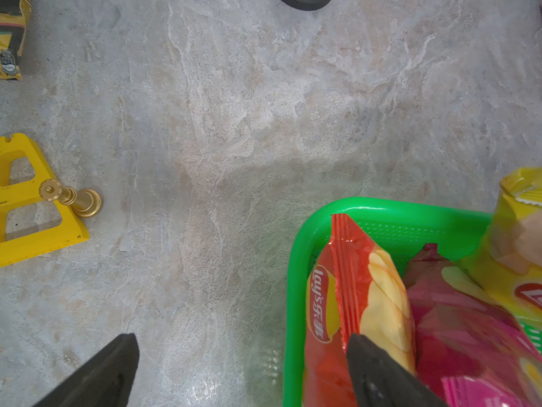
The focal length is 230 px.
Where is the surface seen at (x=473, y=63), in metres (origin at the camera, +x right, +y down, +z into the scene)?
(0.325, -0.212, 0.426)

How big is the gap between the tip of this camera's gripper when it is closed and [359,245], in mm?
76

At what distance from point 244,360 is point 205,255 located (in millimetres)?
120

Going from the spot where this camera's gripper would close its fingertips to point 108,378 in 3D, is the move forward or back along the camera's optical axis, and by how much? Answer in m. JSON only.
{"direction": "back", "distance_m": 0.024}

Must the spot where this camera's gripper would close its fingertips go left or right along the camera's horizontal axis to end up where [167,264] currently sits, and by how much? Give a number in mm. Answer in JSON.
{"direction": "left", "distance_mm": 108}

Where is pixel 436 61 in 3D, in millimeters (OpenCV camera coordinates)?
(257, -210, 406)

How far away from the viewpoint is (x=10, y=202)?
203 mm

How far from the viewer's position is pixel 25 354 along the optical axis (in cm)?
19.5

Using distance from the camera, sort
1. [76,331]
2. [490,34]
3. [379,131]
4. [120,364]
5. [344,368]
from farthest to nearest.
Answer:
[490,34] > [379,131] > [76,331] > [344,368] > [120,364]

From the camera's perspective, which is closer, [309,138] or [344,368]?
[344,368]

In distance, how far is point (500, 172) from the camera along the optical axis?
1.321ft

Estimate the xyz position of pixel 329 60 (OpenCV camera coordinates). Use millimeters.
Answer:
(82, -194, 352)

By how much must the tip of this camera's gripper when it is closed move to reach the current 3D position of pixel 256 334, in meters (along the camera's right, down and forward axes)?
(-0.007, 0.089, 0.168)

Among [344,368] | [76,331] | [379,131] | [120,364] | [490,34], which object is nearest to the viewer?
[120,364]

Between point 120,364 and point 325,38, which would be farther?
point 325,38

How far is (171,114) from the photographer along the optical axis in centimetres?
27.7

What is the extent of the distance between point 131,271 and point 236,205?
5.50 inches

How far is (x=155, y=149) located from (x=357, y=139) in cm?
27.4

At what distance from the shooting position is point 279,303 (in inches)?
10.78

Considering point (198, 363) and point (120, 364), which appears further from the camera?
point (198, 363)

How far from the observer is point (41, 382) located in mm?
195

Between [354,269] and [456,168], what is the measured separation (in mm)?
355

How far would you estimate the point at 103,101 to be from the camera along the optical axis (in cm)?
25.7

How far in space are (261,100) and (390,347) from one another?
0.940ft

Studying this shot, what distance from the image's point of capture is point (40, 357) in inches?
7.81

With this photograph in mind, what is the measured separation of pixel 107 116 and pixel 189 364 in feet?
0.941

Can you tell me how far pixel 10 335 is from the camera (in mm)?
195
